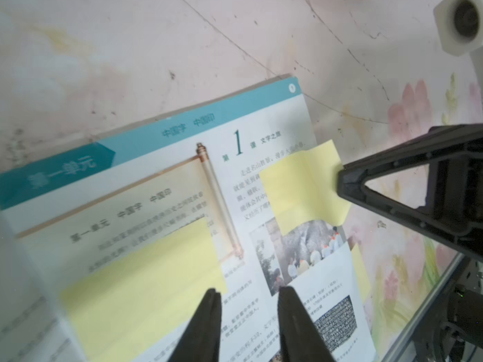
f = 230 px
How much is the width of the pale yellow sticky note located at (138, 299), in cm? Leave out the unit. 4.9
